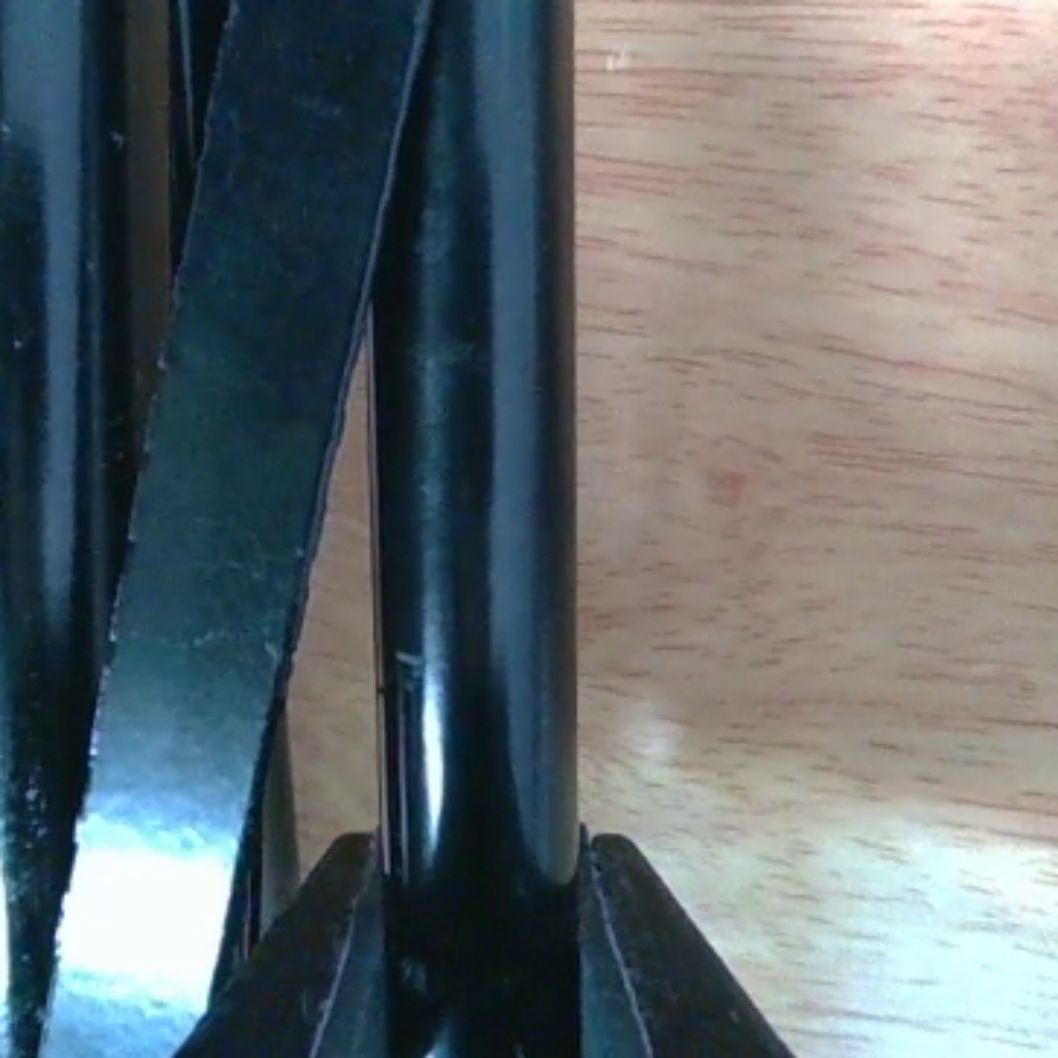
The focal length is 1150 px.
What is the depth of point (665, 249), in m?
0.097
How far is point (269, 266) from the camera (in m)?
0.070
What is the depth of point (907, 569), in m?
0.093
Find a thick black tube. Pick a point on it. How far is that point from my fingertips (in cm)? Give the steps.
Where the fingertips would meet: at (482, 896), depth ≈ 9.5 cm
Thick black tube: at (473, 292), depth ≈ 7.5 cm
Ahead = object depth - fingertip depth = 7.5 - 9.5 = -2.0 cm
Right of the fingertips ≈ -0.1 cm
Down from the fingertips ≈ -4.7 cm
Straight-line distance = √(ahead² + right² + down²) = √((-2.0)² + (-0.1)² + (-4.7)²) = 5.1 cm
